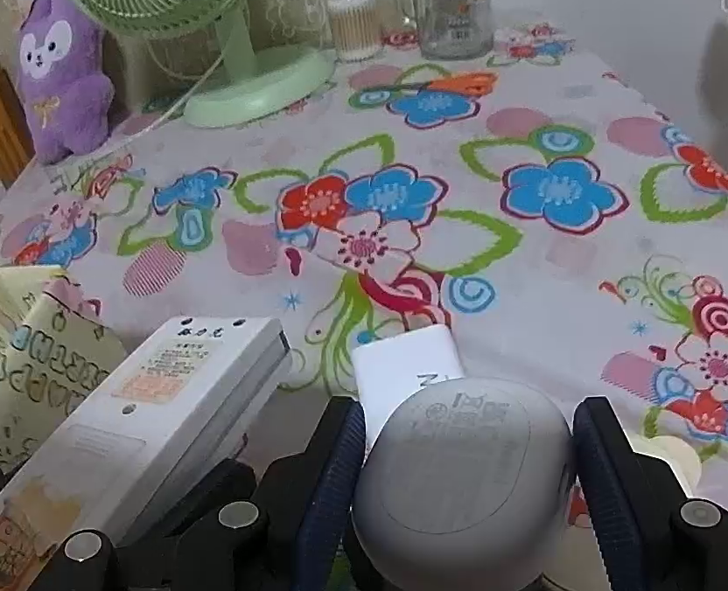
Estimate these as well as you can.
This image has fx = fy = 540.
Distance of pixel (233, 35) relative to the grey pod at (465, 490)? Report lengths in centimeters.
Around 53.3 cm
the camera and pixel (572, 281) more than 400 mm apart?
No
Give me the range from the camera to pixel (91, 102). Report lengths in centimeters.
Around 54.6 cm
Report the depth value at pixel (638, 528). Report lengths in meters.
Around 0.068 m
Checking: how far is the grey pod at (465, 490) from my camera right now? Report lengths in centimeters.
Around 9.7 cm
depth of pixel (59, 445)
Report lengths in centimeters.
Around 12.3 cm
